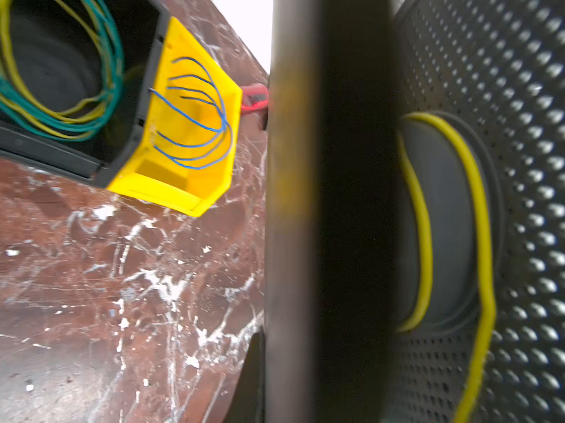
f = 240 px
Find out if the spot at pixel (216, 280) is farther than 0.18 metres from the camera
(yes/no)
Yes.

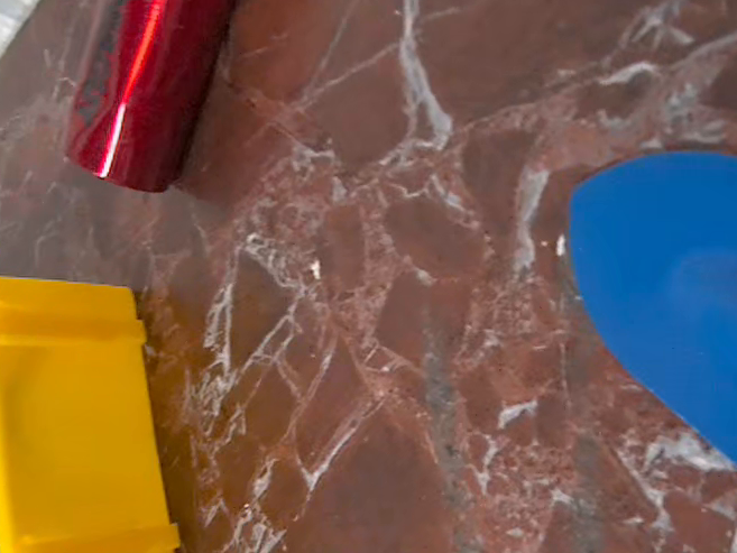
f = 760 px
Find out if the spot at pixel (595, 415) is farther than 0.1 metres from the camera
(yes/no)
Yes.

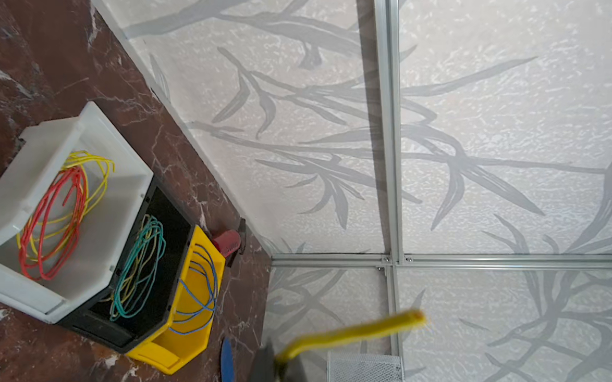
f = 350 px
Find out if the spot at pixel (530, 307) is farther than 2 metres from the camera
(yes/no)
No.

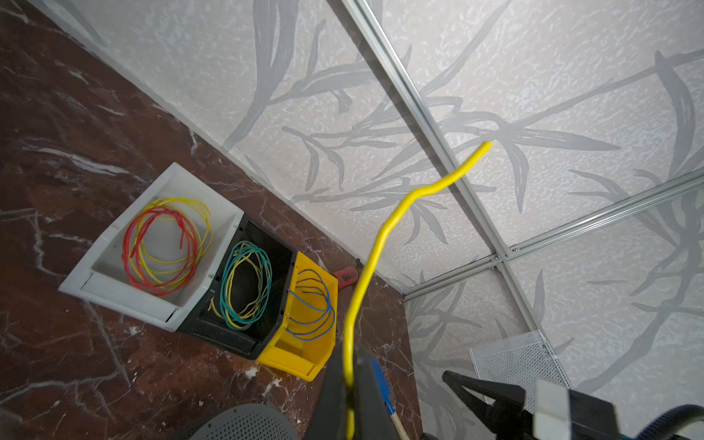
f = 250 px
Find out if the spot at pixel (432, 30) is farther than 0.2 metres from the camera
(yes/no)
Yes.

